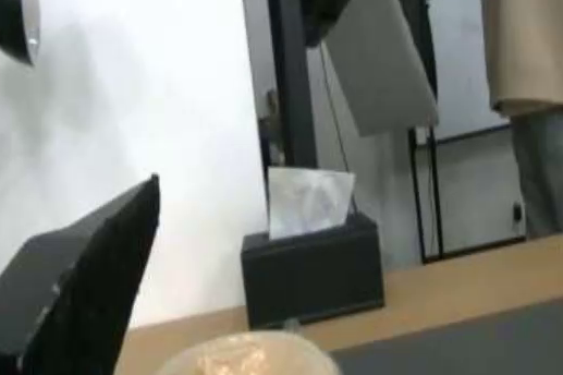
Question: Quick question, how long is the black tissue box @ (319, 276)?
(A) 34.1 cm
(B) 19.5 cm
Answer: B

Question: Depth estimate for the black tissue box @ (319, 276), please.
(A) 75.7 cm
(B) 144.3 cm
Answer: A

